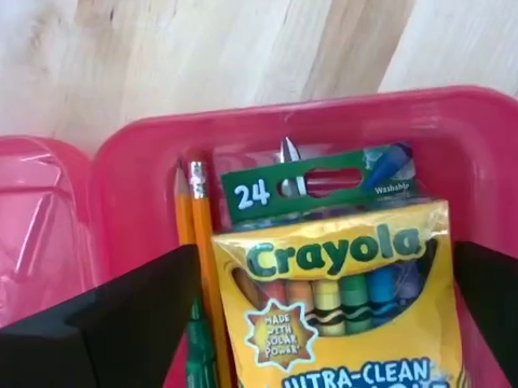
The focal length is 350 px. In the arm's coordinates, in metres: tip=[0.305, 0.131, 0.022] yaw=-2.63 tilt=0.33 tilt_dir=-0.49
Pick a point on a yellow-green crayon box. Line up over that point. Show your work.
Yellow-green crayon box: at (336, 283)
Where the gripper would land: (324, 258)
Gap right in the image ≈ 0.004 m
Gap up in the image ≈ -0.006 m
Image right, in the arm's axes = (cos(yaw), sin(yaw)) = (cos(-2.63), sin(-2.63)) = (-0.872, -0.490)
Image up, in the arm's axes = (-sin(yaw), cos(yaw)) = (0.490, -0.872)
Move = gap right × image right + gap up × image up = 0.004 × (-0.872, -0.490) + (-0.006) × (0.490, -0.872) = (-0.006, 0.003) m
Goal = tip + move = (0.305, 0.131) + (-0.006, 0.003) = (0.299, 0.134) m
Distance to move = √((-0.006)² + 0.003²) = 0.007 m
Lined up before moving (within 0.02 m)? 0.007 < 0.02, so yes
